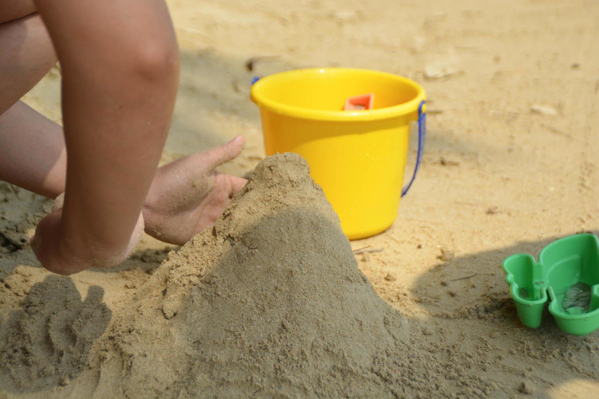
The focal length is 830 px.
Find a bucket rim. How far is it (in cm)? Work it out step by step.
Pixel: (340, 113)
Opposite edges: (249, 96), (423, 100)
Span in the image = sqrt((423 - 249)**2 + (100 - 96)**2) = 174 px
Real span ~ 16.6 cm
Distance from the camera = focal length * real span / span in the image = 830 * 16.6 / 174 = 79.2 cm
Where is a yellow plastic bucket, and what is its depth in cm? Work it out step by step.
Pixel: (346, 137)
Opposite edges: (286, 72), (400, 197)
Span in the image = sqrt((400 - 286)**2 + (197 - 72)**2) = 169 px
Real span ~ 16.9 cm
Distance from the camera = focal length * real span / span in the image = 830 * 16.9 / 169 = 83.0 cm
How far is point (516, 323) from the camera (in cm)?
68.8
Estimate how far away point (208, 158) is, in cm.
76.7
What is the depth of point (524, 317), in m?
0.674
